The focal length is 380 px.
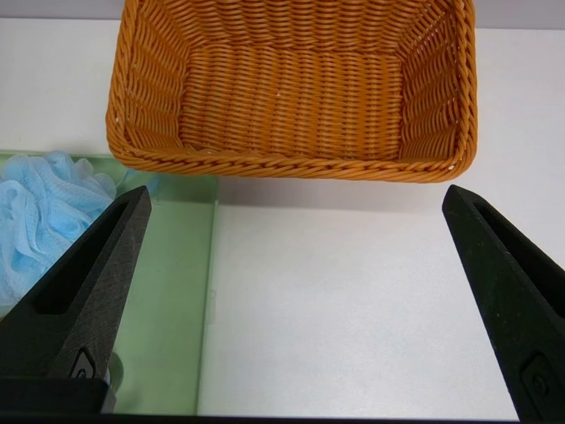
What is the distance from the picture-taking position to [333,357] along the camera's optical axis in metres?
0.354

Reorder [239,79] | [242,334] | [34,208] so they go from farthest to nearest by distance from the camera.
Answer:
[239,79] → [242,334] → [34,208]

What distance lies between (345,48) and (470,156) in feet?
0.596

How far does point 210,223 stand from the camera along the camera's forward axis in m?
0.378

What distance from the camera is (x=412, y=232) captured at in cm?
37.9

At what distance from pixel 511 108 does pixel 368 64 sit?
15.6 centimetres

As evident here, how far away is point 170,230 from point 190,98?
0.140 meters

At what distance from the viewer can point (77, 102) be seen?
1.335ft

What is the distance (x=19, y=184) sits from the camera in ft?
0.899

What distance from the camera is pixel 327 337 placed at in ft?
1.173

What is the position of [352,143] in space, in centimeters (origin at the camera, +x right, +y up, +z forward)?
(6.9, 6.8, 38.6)

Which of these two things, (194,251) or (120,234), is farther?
(194,251)

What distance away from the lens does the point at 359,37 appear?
391 mm

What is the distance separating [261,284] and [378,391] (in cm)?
14.3

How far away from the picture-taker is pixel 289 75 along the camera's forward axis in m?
0.403

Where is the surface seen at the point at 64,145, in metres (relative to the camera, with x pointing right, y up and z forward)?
(-0.233, 0.071, 0.394)

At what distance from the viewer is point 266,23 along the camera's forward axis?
0.383 metres

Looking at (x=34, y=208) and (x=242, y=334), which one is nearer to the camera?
(x=34, y=208)

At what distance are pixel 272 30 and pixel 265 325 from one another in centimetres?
29.4

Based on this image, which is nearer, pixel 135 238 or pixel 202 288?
pixel 135 238

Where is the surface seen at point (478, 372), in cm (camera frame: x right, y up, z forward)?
(17.6, -14.5, 35.2)

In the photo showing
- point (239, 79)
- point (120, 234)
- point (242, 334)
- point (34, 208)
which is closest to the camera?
point (120, 234)

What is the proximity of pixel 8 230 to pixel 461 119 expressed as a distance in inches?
13.85
